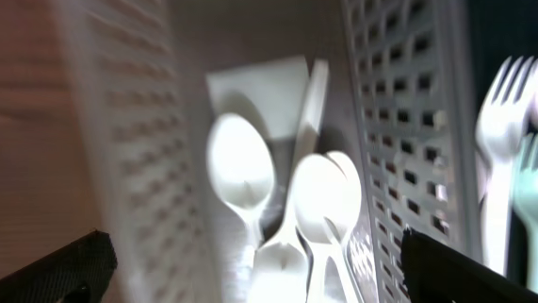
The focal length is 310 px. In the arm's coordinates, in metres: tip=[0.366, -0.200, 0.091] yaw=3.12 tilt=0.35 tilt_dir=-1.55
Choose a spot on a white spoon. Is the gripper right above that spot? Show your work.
White spoon: at (239, 160)
Going straight down, the gripper lands at: (255, 177)
Offset right in the image ≈ -0.009 m
Offset up in the image ≈ 0.011 m
Image right, in the arm's axes = (cos(yaw), sin(yaw)) = (cos(3.12), sin(3.12)) = (-1.000, 0.022)
Image up, in the arm's axes = (-sin(yaw), cos(yaw)) = (-0.022, -1.000)
Move = offset right * image right + offset up * image up = -0.009 * (-1.000, 0.022) + 0.011 * (-0.022, -1.000) = (0.009, -0.011) m
Target = tip + move = (0.366, -0.200) + (0.009, -0.011) = (0.375, -0.211) m
Distance to move = sqrt(0.009^2 + (-0.011)^2) = 0.014 m
Lined up (within 0.02 m)? 0.014 < 0.02, so yes
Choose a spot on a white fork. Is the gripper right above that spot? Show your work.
White fork: at (501, 126)
Going straight down, the gripper lands at: (255, 177)
Offset right in the image ≈ 0.143 m
Offset up in the image ≈ 0.034 m
Image right, in the arm's axes = (cos(yaw), sin(yaw)) = (cos(3.12), sin(3.12)) = (-1.000, 0.022)
Image up, in the arm's axes = (-sin(yaw), cos(yaw)) = (-0.022, -1.000)
Move = offset right * image right + offset up * image up = 0.143 * (-1.000, 0.022) + 0.034 * (-0.022, -1.000) = (-0.144, -0.031) m
Target = tip + move = (0.366, -0.200) + (-0.144, -0.031) = (0.222, -0.231) m
Distance to move = sqrt((-0.144)^2 + (-0.031)^2) = 0.147 m
Lined up (within 0.02 m)? 0.147 >= 0.02, so no
